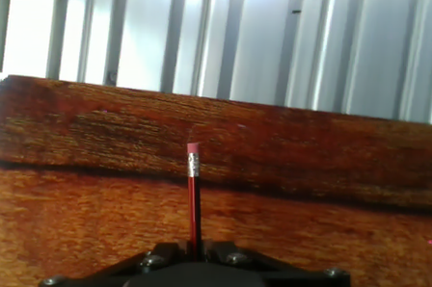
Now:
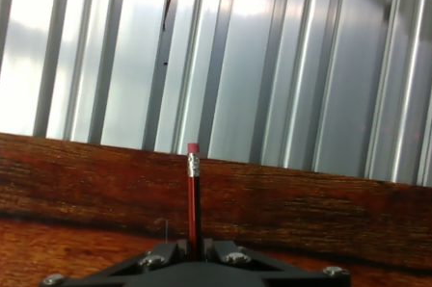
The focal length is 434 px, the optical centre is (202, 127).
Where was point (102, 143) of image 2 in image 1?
[232, 98]
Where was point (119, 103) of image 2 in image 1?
[249, 55]
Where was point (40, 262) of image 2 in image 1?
[170, 222]
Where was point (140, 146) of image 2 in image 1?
[272, 102]
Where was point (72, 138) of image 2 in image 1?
[201, 93]
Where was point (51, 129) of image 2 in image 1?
[178, 84]
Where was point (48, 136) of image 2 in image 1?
[175, 91]
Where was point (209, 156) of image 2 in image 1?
[347, 111]
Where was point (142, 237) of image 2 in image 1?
[275, 197]
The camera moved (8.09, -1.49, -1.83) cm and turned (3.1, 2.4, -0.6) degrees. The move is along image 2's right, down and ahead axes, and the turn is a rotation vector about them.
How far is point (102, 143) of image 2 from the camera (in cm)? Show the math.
Same point in image 1: (232, 98)
Lens distortion: small
Without the rotation = (232, 98) rotated by (-3.1, -2.4, 0.6) degrees = (214, 122)
Shift in x = 214 - 102 = 112 px
Pixels from centre = 214 - 202 = 12 px
Depth = (focal length * move right - pixels from centre * move ahead) / shift = (434 * 8.09 - 12 * (-1.83)) / 112 = (3511.06 - (-21.96)) / 112 = 3533.02 / 112 = 31.5 cm
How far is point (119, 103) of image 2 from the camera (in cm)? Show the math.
Same point in image 1: (249, 55)
Lens distortion: small
Without the rotation = (249, 55) rotated by (-3.1, -2.4, 0.6) degrees = (231, 80)
Shift in x = 231 - 119 = 112 px
Pixels from centre = 231 - 202 = 29 px
Depth = (focal length * move right - pixels from centre * move ahead) / shift = (434 * 8.09 - 29 * (-1.83)) / 112 = (3511.06 - (-53.07)) / 112 = 3564.13 / 112 = 31.8 cm
